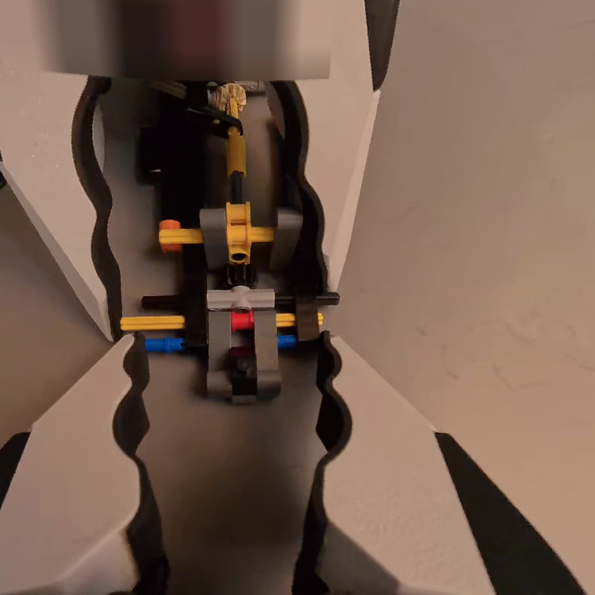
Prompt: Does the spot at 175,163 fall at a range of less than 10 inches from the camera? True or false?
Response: true

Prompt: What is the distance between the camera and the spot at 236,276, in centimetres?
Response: ~15.4 centimetres

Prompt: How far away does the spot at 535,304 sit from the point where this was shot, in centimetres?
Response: ~17.5 centimetres

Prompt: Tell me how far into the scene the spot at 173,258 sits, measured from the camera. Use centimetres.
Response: ~16.4 centimetres

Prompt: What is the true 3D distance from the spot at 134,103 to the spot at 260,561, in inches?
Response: ~7.5 inches

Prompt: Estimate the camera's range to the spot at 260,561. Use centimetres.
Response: ~12.5 centimetres

